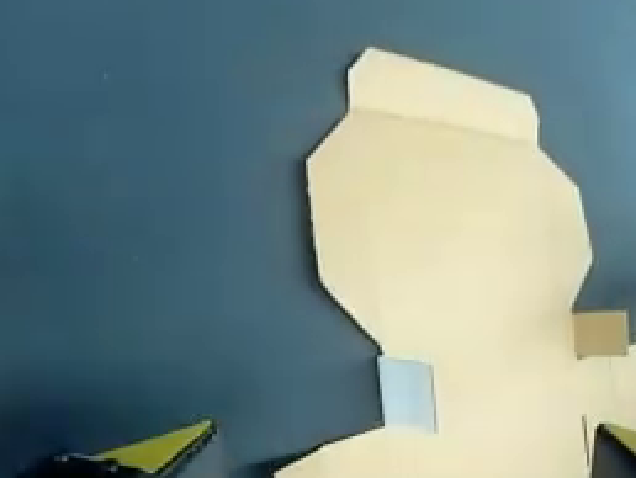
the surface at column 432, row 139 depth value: 12.9 inches
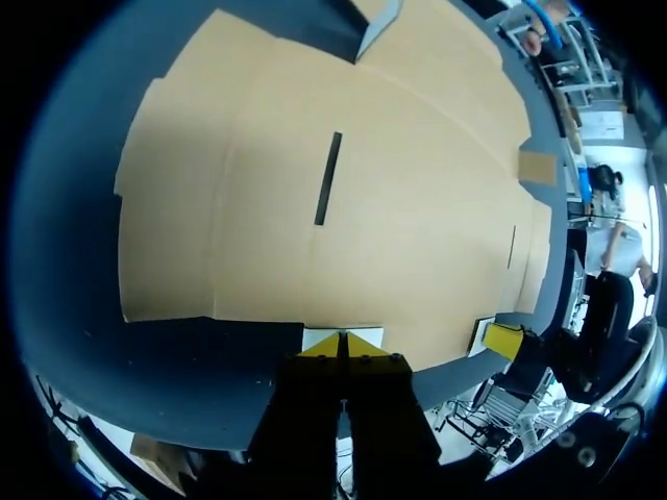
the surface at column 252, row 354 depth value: 3.6 inches
